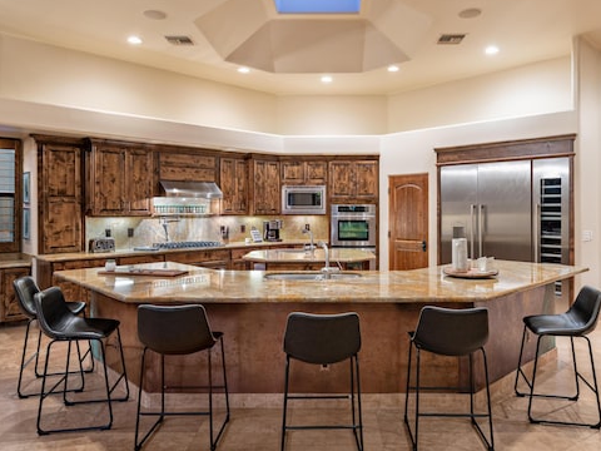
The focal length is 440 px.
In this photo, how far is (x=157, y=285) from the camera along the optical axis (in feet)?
11.6

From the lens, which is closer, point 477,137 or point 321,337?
point 321,337

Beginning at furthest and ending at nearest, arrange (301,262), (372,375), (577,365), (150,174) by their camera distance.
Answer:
(150,174), (301,262), (577,365), (372,375)

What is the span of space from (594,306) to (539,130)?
133 inches

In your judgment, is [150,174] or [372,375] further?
[150,174]

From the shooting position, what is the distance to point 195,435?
3.05 meters

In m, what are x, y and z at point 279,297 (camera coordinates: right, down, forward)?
(-0.14, 0.48, 2.97)

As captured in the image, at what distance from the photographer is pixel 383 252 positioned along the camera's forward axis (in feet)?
25.5

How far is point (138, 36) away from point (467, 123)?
4.89 meters

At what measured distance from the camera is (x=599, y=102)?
588cm

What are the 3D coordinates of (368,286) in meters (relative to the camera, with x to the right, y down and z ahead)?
(0.52, 0.46, 3.33)

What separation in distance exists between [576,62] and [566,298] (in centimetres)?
308

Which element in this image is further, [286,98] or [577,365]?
[286,98]

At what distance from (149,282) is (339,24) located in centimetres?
453

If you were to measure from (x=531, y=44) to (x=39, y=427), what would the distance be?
6.74 metres

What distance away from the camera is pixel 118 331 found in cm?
359

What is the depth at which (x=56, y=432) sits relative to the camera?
10.2ft

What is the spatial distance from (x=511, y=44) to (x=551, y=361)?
405cm

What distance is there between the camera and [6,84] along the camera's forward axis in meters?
5.62

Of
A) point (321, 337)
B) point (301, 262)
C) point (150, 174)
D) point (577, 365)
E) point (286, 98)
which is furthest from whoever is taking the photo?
point (286, 98)

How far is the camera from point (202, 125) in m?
7.13

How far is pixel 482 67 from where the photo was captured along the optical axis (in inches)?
264

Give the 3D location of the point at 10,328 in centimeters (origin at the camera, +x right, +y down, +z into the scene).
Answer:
(-375, 134, 588)
